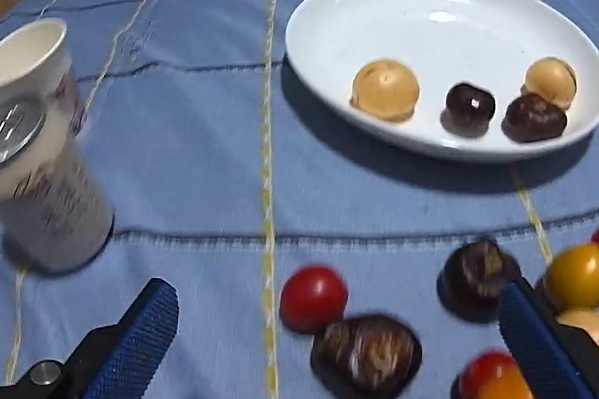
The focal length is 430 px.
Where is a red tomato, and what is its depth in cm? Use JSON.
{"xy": [313, 298], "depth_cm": 18.7}
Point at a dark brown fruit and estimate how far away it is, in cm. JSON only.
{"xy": [366, 360], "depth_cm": 17.0}
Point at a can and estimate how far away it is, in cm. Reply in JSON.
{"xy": [41, 191], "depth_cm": 17.4}
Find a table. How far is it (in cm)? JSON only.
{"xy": [202, 142], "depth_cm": 28.3}
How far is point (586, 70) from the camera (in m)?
0.31
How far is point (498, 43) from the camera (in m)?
0.36
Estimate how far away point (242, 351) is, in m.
0.19
